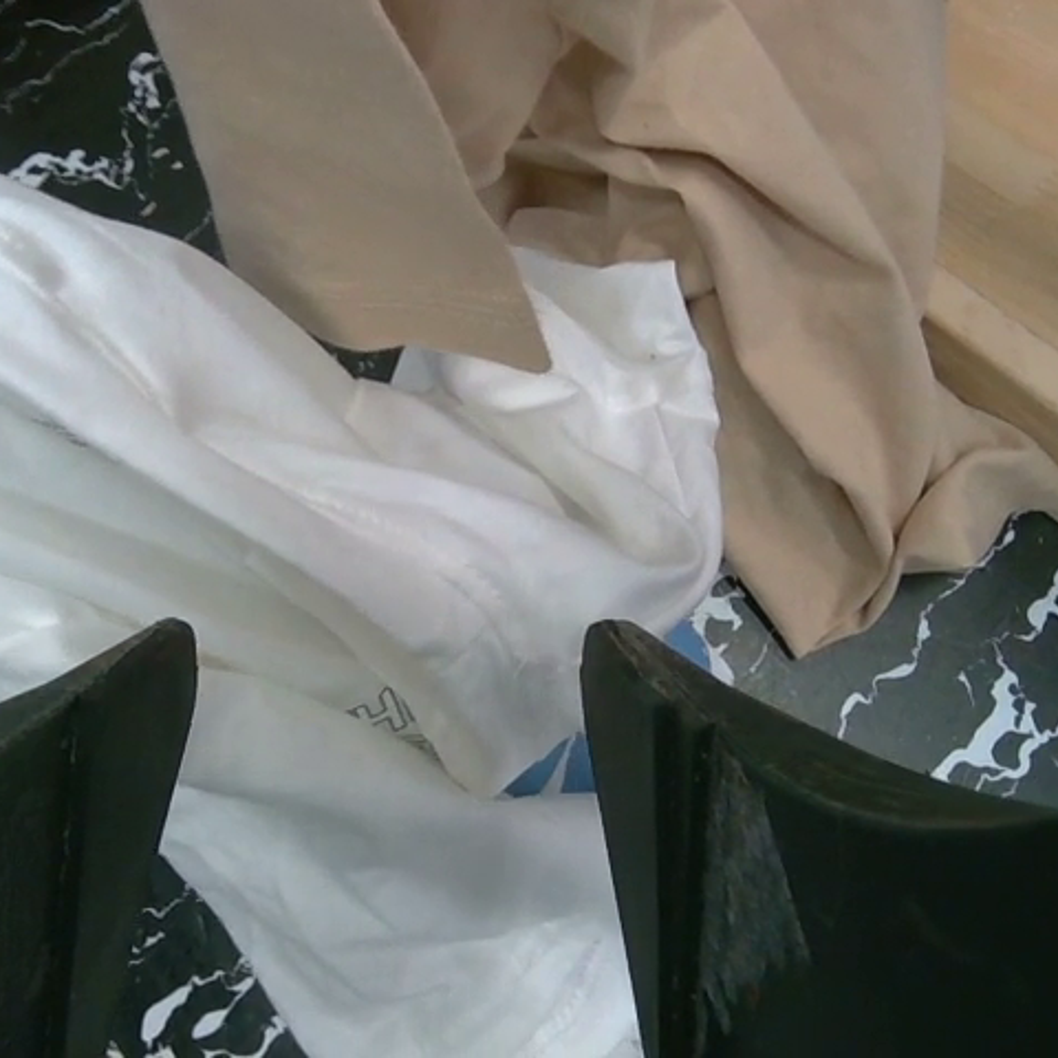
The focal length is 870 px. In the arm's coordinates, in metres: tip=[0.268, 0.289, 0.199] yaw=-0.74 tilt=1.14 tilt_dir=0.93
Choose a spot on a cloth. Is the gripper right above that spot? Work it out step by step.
Cloth: pixel (750, 142)
Spot straight below the gripper: (396, 639)
Offset right in the image ≈ 0.082 m
Offset up in the image ≈ 0.139 m
Image right, in the arm's axes = (cos(yaw), sin(yaw)) = (cos(-0.74), sin(-0.74)) = (0.738, -0.674)
Image up, in the arm's axes = (-sin(yaw), cos(yaw)) = (0.674, 0.738)
Move = offset right · image right + offset up · image up = 0.082 · (0.738, -0.674) + 0.139 · (0.674, 0.738) = (0.154, 0.047) m
New position = tip + move = (0.268, 0.289) + (0.154, 0.047) = (0.422, 0.336) m
Length of the move = √(0.154² + 0.047²) = 0.161 m
Lined up (within 0.02 m)? 0.161 ≥ 0.02, so no
